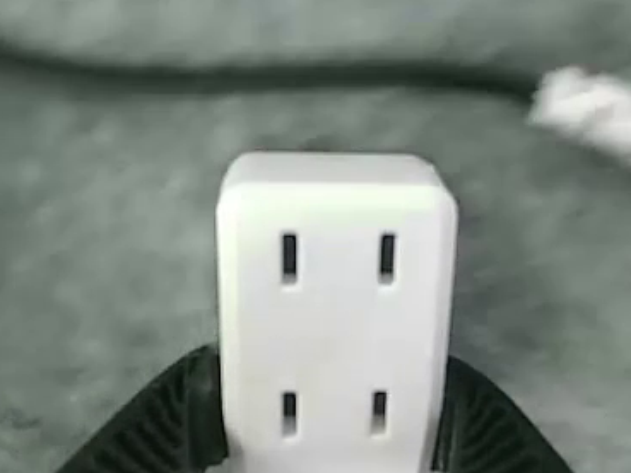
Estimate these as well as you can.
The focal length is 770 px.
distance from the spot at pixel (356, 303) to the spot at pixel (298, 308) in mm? 8 mm
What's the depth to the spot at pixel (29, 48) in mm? 111 mm
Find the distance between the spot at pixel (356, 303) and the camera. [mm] 105 mm
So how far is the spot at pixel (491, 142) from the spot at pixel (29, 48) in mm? 66 mm
